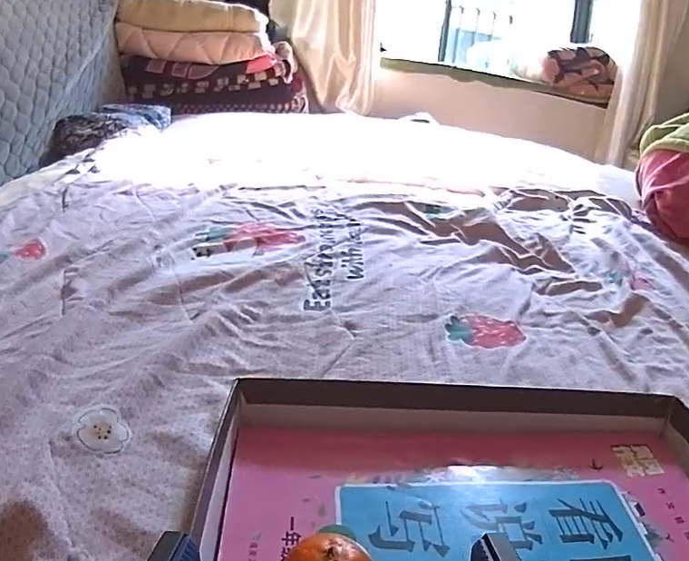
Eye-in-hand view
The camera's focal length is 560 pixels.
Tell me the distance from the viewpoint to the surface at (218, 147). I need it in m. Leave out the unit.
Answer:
1.01
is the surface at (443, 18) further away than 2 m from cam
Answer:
Yes
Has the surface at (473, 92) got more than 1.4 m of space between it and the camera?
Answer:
Yes
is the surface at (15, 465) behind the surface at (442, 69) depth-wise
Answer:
No
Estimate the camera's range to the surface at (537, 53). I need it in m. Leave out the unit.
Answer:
2.75
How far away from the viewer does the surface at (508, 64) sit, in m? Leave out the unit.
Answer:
3.13
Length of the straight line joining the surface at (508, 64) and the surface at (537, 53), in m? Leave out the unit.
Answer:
0.39
